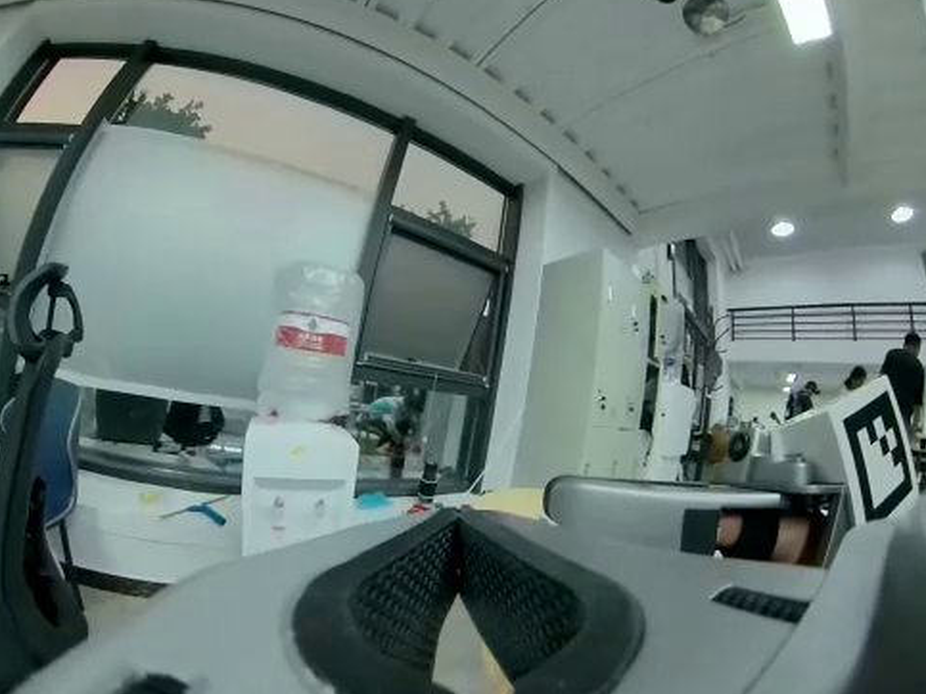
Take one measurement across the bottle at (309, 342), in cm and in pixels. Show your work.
Physical size ≈ 23.1 cm
Endpoints: (270, 337), (354, 349)
Size in pixels = √((354 − 270)² + (349 − 337)²) = 85 px
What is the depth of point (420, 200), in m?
1.576
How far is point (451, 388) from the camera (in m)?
1.654
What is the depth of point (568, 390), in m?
1.348
